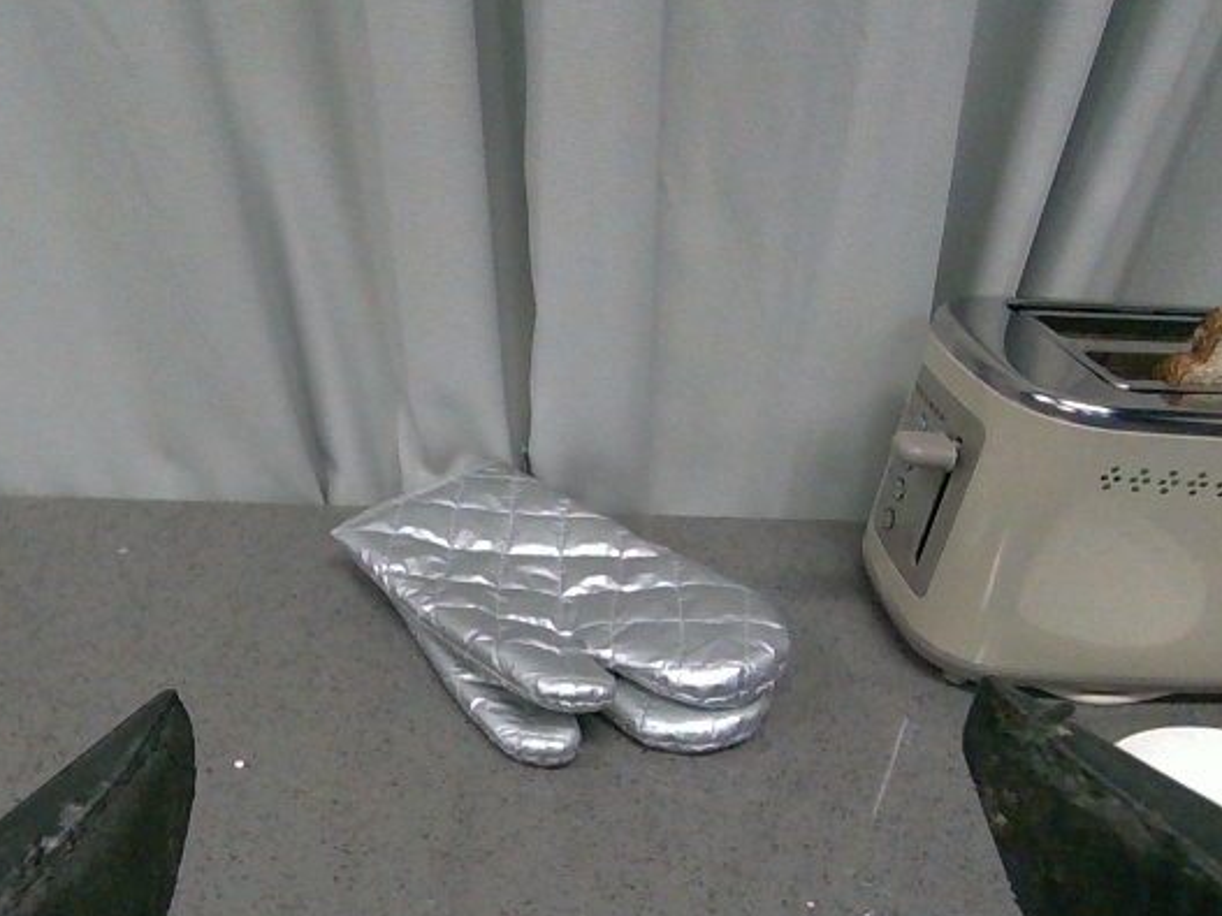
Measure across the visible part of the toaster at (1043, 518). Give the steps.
True size ≈ 23.6 cm
Edges: (1043, 302), (1043, 687)
Size in the image = 687 − 302 = 385 px
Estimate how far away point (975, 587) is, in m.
0.51
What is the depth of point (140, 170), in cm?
57.1
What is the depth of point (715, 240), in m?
0.60
